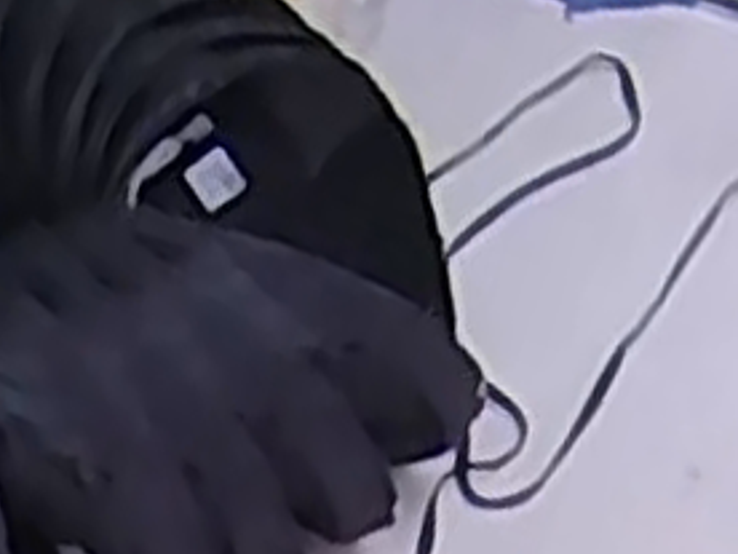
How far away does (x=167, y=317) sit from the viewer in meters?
0.96

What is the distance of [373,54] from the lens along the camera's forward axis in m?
1.54

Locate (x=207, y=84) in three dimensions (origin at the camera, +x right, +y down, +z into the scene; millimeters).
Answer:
(-89, -106, 1067)

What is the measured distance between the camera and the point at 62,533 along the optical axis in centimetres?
96.8

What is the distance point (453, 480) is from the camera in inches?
42.09

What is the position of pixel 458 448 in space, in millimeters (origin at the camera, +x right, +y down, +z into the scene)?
(49, 94, 1058)

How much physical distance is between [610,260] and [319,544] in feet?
1.20

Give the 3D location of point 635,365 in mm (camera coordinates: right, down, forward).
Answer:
(154, 51, 1115)

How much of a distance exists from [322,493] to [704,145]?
18.88 inches

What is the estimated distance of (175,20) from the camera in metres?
1.05

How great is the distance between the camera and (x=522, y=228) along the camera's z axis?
124.9 cm

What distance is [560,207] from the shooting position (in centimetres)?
126.1

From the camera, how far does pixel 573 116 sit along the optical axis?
1.30 meters

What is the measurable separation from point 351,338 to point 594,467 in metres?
0.16

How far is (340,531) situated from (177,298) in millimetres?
148

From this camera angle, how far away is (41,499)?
966 mm
